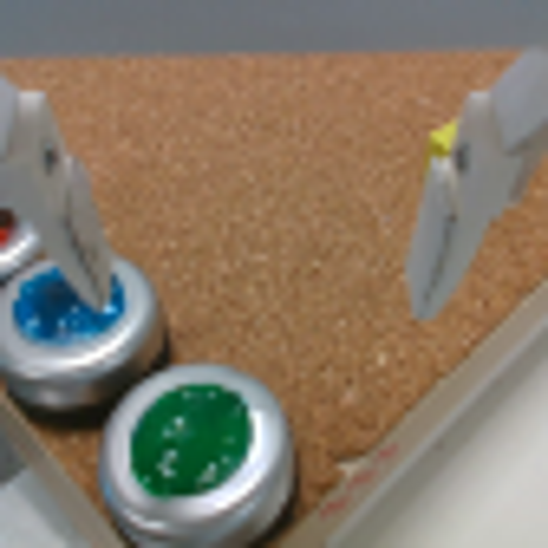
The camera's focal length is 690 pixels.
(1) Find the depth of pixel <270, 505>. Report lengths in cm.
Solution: 23.2 cm.
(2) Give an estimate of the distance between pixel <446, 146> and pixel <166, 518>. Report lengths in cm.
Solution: 21.3 cm.
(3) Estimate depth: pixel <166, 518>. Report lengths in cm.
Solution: 22.2 cm.
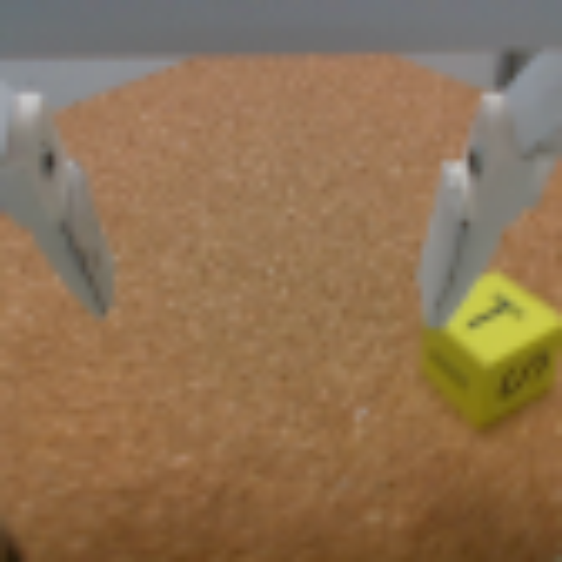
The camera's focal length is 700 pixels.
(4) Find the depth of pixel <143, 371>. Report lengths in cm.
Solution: 28.7 cm.
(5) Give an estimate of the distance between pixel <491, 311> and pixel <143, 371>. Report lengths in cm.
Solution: 13.9 cm.
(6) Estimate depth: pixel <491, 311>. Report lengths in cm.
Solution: 24.7 cm.
